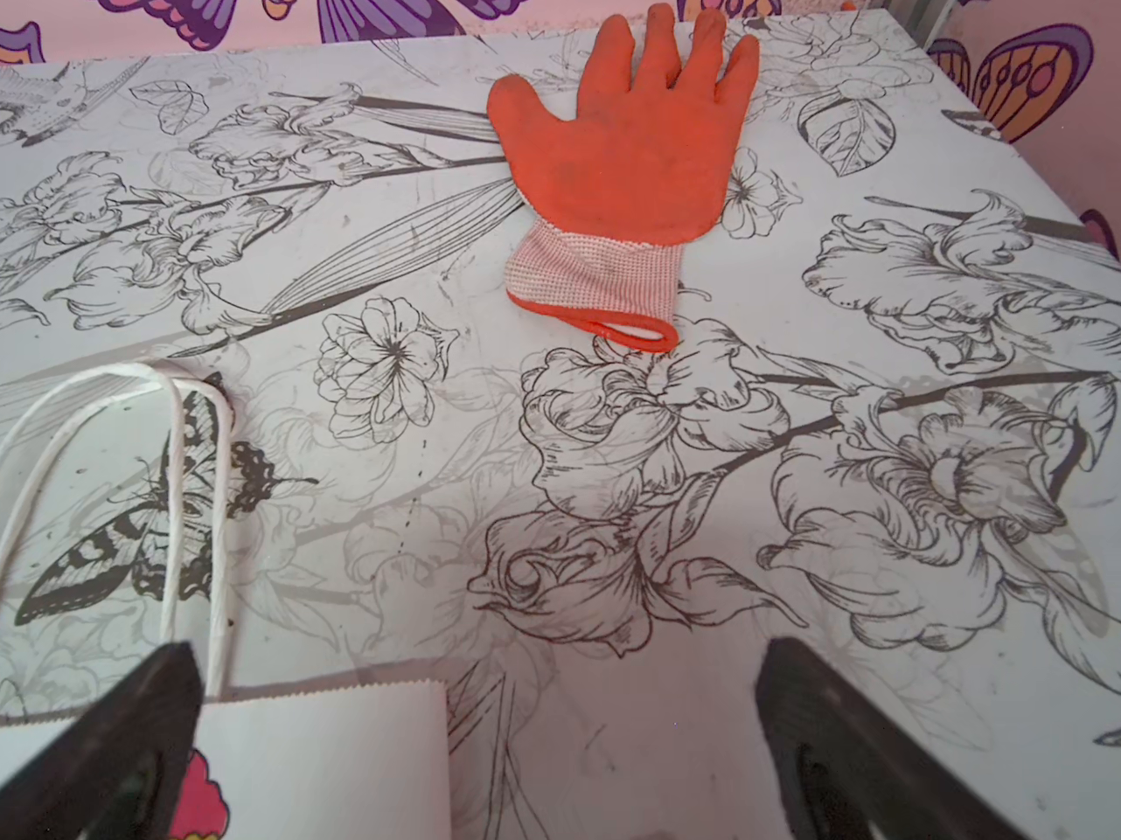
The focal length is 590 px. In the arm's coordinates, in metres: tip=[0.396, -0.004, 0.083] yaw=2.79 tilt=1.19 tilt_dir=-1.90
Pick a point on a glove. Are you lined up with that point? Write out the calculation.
Glove: at (622, 174)
Going straight down, the gripper lands at: (495, 758)
Offset right in the image ≈ 0.062 m
Offset up in the image ≈ 0.206 m
Image right, in the arm's axes = (cos(yaw), sin(yaw)) = (cos(2.79), sin(2.79)) = (-0.939, 0.344)
Image up, in the arm's axes = (-sin(yaw), cos(yaw)) = (-0.344, -0.939)
Move = offset right × image right + offset up × image up = 0.062 × (-0.939, 0.344) + 0.206 × (-0.344, -0.939) = (-0.129, -0.172) m
Target = tip + move = (0.396, -0.004) + (-0.129, -0.172) = (0.267, -0.176) m
Distance to move = √((-0.129)² + (-0.172)²) = 0.215 m
Lined up (within 0.02 m)? 0.215 ≥ 0.02, so no
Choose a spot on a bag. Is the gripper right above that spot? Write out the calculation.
Bag: at (318, 775)
Going straight down, the gripper lands at: (495, 758)
Offset right in the image ≈ -0.043 m
Offset up in the image ≈ -0.004 m
Image right, in the arm's axes = (cos(yaw), sin(yaw)) = (cos(2.79), sin(2.79)) = (-0.939, 0.344)
Image up, in the arm's axes = (-sin(yaw), cos(yaw)) = (-0.344, -0.939)
Move = offset right × image right + offset up × image up = -0.043 × (-0.939, 0.344) + (-0.004) × (-0.344, -0.939) = (0.042, -0.011) m
Target = tip + move = (0.396, -0.004) + (0.042, -0.011) = (0.438, -0.015) m
Distance to move = √(0.042² + (-0.011)²) = 0.043 m
Lined up (within 0.02 m)? 0.043 ≥ 0.02, so no
